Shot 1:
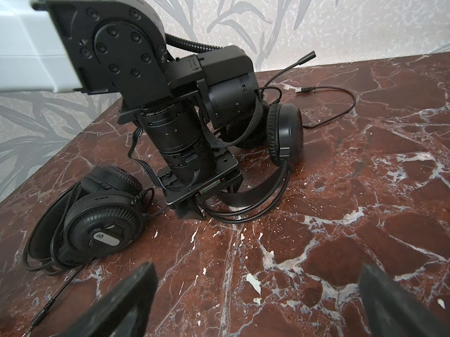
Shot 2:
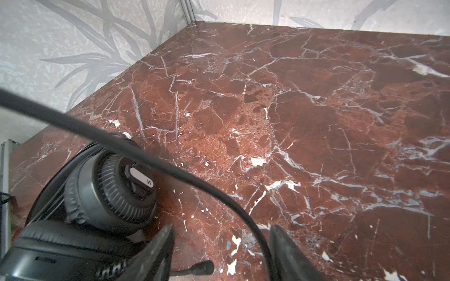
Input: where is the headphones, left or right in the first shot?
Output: Left
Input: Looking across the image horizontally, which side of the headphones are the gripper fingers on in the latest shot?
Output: Right
